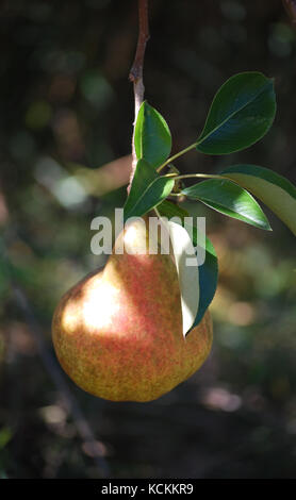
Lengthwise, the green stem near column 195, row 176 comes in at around 30 mm.
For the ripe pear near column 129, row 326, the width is 83 mm.
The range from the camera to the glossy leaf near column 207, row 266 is 419 mm.
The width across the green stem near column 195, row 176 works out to 2 mm.
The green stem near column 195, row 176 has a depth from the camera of 448 mm.
